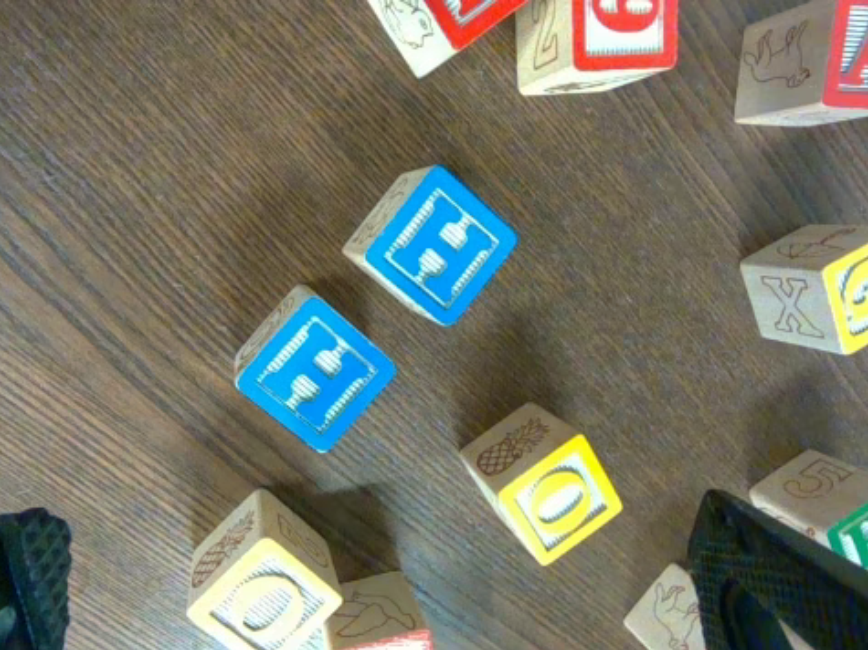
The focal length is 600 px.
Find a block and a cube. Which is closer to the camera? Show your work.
Block: pixel (430, 245), depth: about 14.8 cm
Cube: pixel (828, 280), depth: about 17.4 cm
Compare the depths: 14.8 < 17.4
Closer: block
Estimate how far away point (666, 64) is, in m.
0.153
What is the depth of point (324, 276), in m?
0.175
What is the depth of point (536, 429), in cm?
18.0
